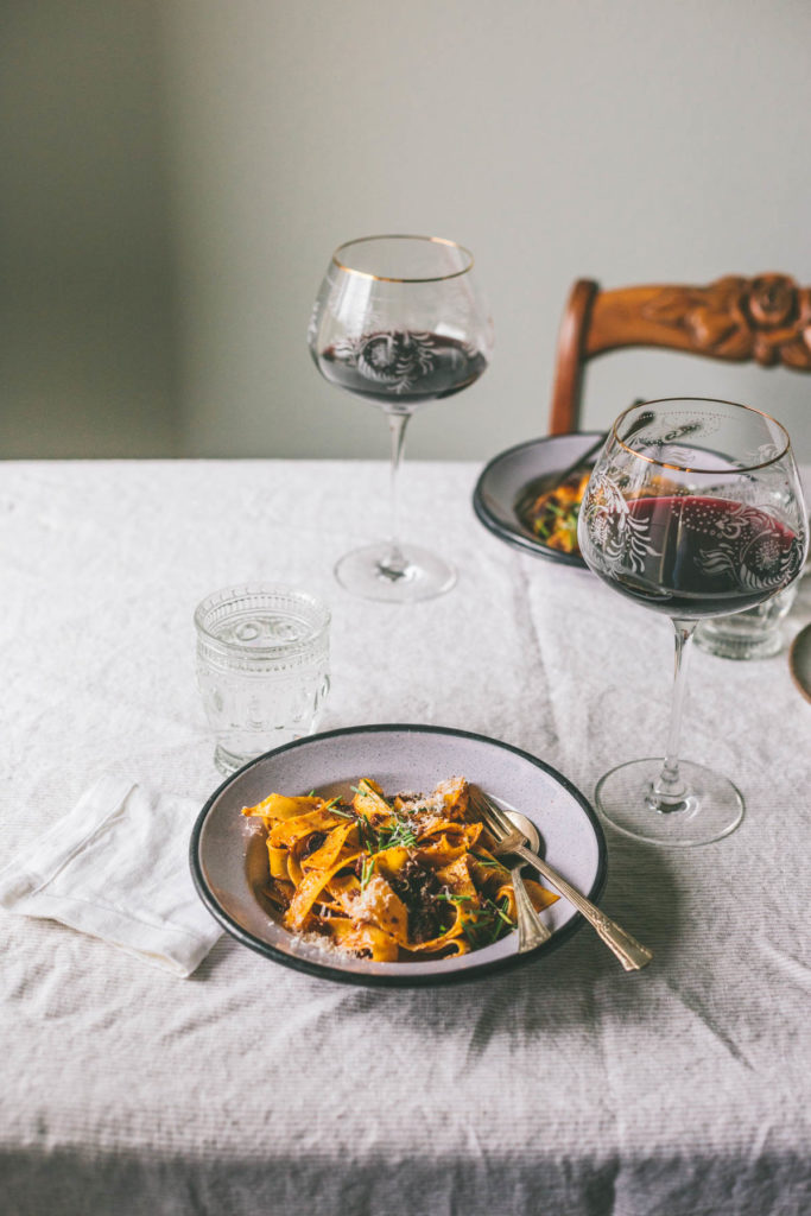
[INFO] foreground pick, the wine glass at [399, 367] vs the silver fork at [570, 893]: The silver fork.
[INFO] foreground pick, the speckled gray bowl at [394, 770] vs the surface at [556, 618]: The speckled gray bowl at [394, 770].
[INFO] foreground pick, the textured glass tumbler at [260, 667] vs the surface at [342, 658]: The textured glass tumbler at [260, 667].
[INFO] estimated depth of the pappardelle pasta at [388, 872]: 92.0 cm.
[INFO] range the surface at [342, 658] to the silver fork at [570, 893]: 34.8 cm.
